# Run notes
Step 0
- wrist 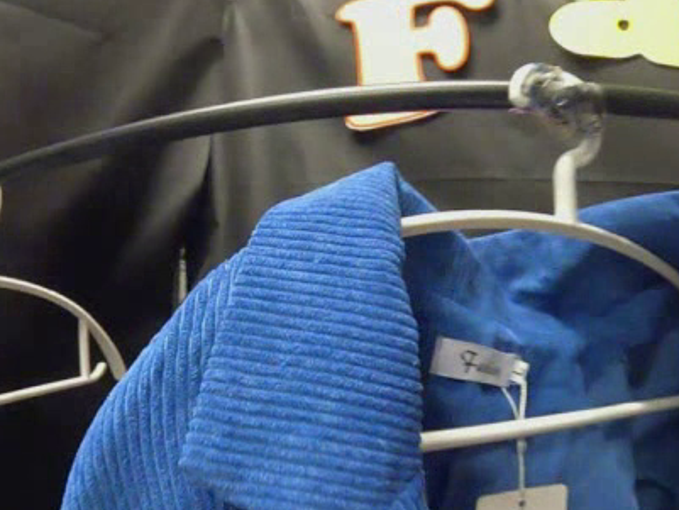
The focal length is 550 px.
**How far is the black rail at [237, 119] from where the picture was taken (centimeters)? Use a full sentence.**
The range from the camera to the black rail at [237, 119] is 26.6 centimeters.

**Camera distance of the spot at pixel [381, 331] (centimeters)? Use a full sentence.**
The spot at pixel [381, 331] lies at roughly 13.2 centimeters from the camera.

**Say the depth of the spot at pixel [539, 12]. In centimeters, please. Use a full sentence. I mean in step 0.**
From where the picture was taken, the spot at pixel [539, 12] is about 71.7 centimeters away.

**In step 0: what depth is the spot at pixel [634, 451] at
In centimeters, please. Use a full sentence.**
Relative to the camera, the spot at pixel [634, 451] sits at a depth of 24.9 centimeters.

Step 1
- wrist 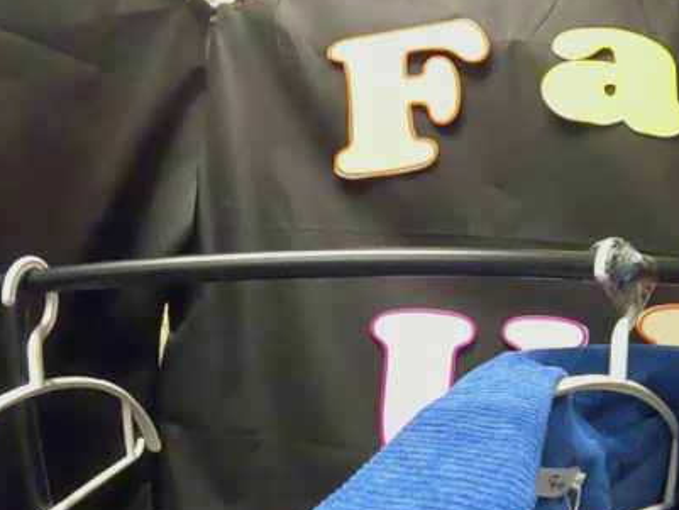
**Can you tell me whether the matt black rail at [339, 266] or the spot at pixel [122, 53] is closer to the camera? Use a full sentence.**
Measured from the camera, the closer of the matt black rail at [339, 266] and the spot at pixel [122, 53] is the matt black rail at [339, 266].

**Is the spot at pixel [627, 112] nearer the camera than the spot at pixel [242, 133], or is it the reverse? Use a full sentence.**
Of the spot at pixel [627, 112] and the spot at pixel [242, 133], the camera is closer to the spot at pixel [627, 112].

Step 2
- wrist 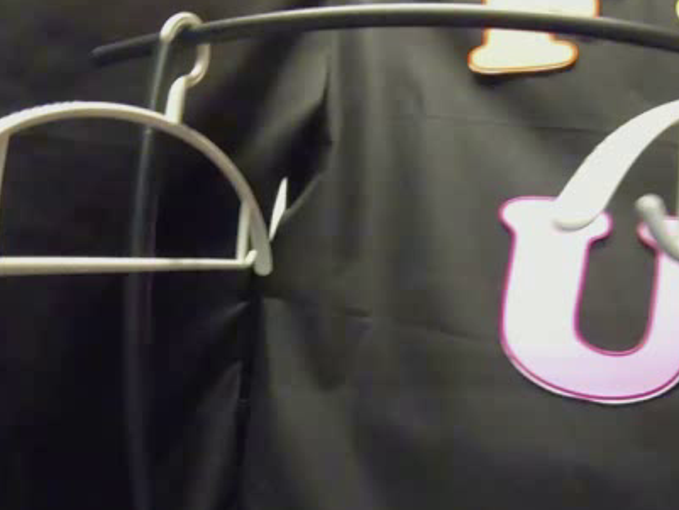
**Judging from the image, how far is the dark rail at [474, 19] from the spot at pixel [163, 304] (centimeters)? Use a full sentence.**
As the crow flies, the dark rail at [474, 19] to the spot at pixel [163, 304] is 54.4 centimeters.

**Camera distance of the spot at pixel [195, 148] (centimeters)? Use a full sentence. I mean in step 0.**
Judging by eye, the spot at pixel [195, 148] is 86.9 centimeters from the camera.

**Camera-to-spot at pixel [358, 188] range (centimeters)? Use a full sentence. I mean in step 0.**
Along the camera's viewing axis, the spot at pixel [358, 188] is 16.7 centimeters out.

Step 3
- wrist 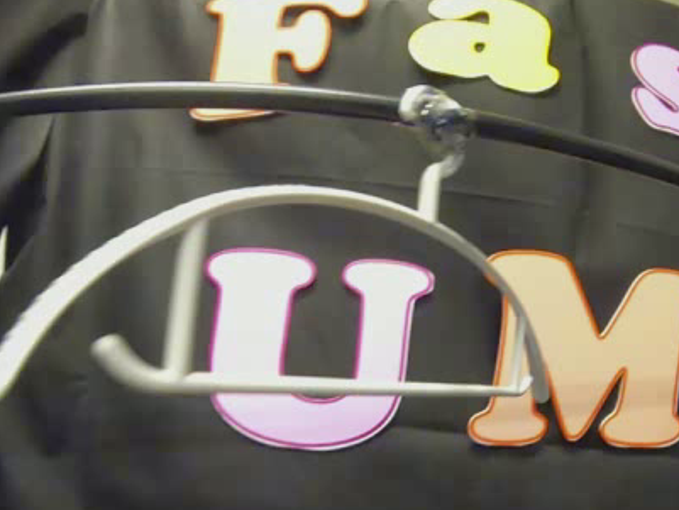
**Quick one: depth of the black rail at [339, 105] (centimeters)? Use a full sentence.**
The black rail at [339, 105] sits 28.5 centimeters from the camera.

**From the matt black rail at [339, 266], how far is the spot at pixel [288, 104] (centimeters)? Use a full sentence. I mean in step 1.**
The vector from the matt black rail at [339, 266] to the spot at pixel [288, 104] has a length of 72.0 centimeters.

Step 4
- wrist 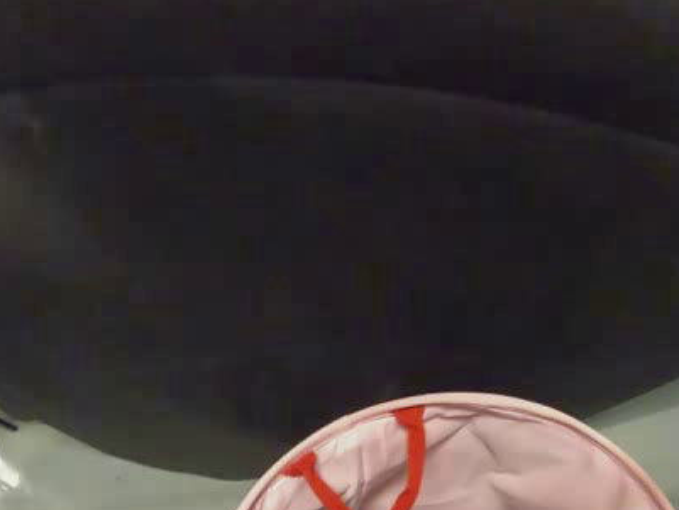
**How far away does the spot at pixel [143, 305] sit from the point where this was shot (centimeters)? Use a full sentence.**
From the lens, the spot at pixel [143, 305] is about 54.0 centimeters away.

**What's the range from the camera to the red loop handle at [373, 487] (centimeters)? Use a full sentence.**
The red loop handle at [373, 487] lies at roughly 40.8 centimeters from the camera.

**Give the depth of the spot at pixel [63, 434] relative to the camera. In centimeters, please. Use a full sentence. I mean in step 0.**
The distance between the lens and the spot at pixel [63, 434] is 61.2 centimeters.

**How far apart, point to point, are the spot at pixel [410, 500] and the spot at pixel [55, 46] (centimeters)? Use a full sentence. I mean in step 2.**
The spot at pixel [410, 500] and the spot at pixel [55, 46] sit about 78.7 centimeters from each other.

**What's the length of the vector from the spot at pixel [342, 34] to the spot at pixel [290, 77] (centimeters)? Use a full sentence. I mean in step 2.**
Measured point to point, the spot at pixel [342, 34] and the spot at pixel [290, 77] are 17.5 centimeters apart.

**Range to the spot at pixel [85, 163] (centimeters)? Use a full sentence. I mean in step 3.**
From where the picture was taken, the spot at pixel [85, 163] is about 80.4 centimeters away.

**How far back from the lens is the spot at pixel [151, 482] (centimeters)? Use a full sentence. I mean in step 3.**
The spot at pixel [151, 482] lies at roughly 67.6 centimeters from the camera.

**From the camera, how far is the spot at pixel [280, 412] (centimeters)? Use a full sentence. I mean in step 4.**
The spot at pixel [280, 412] lies at roughly 63.4 centimeters from the camera.

